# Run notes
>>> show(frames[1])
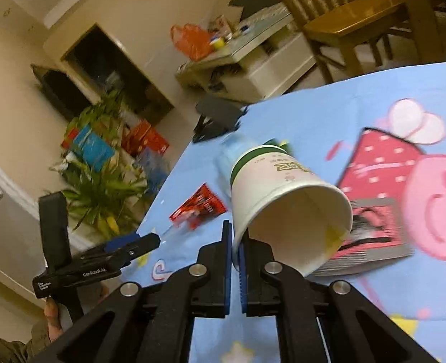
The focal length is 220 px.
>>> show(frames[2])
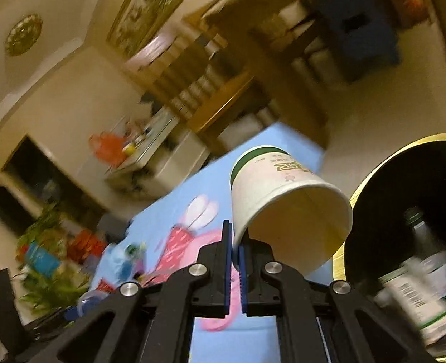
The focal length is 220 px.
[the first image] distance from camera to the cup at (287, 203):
0.15 metres
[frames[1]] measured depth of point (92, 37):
2.46 metres
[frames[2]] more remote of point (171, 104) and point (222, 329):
point (171, 104)
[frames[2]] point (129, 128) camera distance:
2.03 metres
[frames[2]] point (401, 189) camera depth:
0.22 metres
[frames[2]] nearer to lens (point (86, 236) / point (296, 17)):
point (296, 17)
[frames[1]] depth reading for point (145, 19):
2.54 metres
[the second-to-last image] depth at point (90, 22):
2.23 metres
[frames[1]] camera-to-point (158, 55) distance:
2.85 metres
